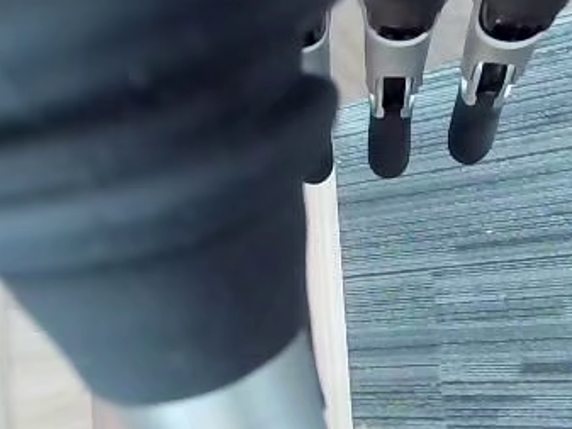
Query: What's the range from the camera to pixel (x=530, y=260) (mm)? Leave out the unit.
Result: 544
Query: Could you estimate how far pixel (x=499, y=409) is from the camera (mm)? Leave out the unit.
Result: 531
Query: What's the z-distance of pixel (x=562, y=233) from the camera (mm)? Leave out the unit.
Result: 535
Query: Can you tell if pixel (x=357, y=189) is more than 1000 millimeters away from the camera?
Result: nope
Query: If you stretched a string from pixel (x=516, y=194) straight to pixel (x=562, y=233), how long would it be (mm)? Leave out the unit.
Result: 65
